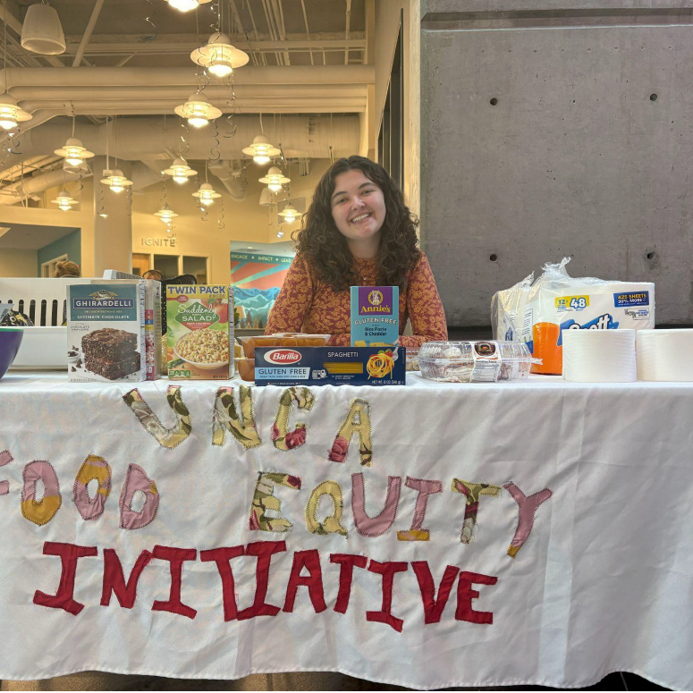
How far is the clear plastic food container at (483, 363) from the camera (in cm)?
128.4
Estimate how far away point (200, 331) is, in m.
1.295
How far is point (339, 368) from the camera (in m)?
1.209
